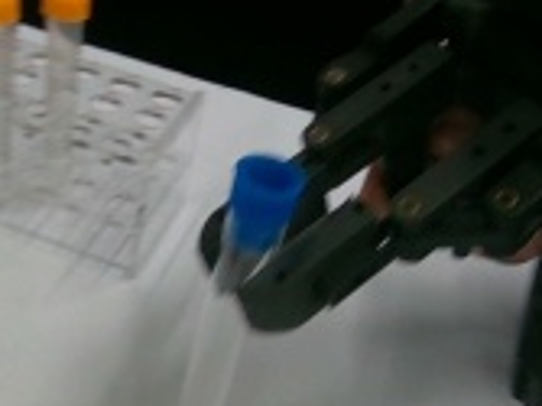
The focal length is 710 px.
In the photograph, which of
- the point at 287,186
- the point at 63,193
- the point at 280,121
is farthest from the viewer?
the point at 280,121

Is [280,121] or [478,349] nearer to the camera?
[478,349]

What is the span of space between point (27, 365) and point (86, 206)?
0.102 m

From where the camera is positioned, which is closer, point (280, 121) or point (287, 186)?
point (287, 186)

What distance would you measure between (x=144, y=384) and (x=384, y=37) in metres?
0.176

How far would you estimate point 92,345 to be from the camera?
0.313 metres

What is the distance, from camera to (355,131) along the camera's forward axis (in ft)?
0.683

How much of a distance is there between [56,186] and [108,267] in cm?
5.1

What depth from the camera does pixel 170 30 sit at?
1034mm

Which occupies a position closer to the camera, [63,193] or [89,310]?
[89,310]

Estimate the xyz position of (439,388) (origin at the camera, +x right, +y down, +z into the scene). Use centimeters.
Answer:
(7.9, 8.9, 34.8)

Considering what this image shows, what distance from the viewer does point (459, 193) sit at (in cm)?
18.4

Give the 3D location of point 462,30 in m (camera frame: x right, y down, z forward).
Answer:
(0.053, -0.049, 0.216)

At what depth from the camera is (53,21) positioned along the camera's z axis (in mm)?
326

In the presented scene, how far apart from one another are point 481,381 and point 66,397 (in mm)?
203

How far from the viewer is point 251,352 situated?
335 mm

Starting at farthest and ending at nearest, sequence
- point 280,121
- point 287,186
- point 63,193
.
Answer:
point 280,121 > point 63,193 > point 287,186

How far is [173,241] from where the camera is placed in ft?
1.274

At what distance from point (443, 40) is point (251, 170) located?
0.089 m

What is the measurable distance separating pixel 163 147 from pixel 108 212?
57 mm

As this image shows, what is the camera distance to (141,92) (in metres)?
0.370

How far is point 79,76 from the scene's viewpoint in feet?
1.236

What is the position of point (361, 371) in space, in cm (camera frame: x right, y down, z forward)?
(4.2, 8.1, 34.4)
